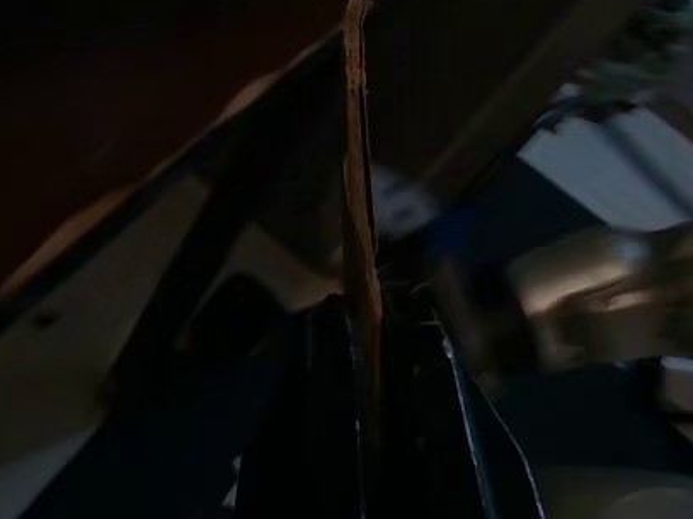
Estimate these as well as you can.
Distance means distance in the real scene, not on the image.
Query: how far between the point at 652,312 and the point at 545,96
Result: Estimated: 58.5 cm.
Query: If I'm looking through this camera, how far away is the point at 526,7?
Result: Somewhere near 83.8 cm.
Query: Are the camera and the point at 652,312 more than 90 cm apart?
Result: No.
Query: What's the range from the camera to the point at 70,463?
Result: Depth: 83.8 cm.
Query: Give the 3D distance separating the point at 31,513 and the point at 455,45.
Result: That's roughly 75.9 cm.
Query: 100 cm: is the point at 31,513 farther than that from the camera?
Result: No.
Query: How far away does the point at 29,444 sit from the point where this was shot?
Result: About 83.1 cm.
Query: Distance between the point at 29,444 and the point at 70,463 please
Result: They're about 5.5 cm apart.
